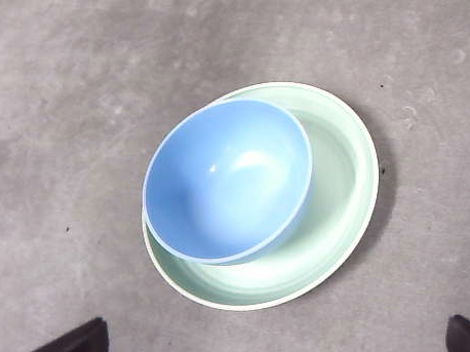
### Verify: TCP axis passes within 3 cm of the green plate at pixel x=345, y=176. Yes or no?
No.

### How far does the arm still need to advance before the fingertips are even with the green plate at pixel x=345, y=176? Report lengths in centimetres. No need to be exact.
26 cm.

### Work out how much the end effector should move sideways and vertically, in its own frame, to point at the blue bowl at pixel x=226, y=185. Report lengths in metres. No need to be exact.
Left 0.04 m, down 0.04 m.

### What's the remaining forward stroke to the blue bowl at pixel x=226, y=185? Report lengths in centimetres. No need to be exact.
28 cm.

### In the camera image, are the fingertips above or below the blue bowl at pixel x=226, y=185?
Below.

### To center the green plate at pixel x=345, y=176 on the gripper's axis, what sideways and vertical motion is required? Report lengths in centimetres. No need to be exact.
Right 5 cm, down 3 cm.

